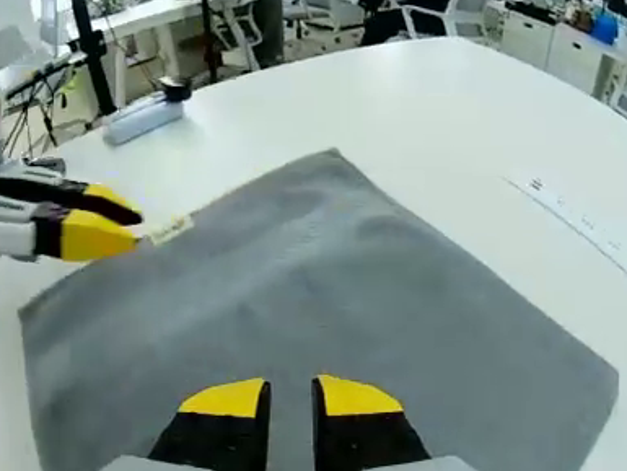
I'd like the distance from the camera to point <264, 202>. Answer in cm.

Close to 31.2 cm.

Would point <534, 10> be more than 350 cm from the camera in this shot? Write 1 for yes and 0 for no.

0

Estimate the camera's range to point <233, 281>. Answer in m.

It's roughly 0.250 m from the lens.

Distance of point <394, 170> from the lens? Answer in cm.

It's roughly 34.9 cm from the lens.

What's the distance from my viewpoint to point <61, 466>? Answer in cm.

The camera is 13.5 cm from point <61, 466>.

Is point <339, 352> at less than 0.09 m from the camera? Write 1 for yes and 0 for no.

0

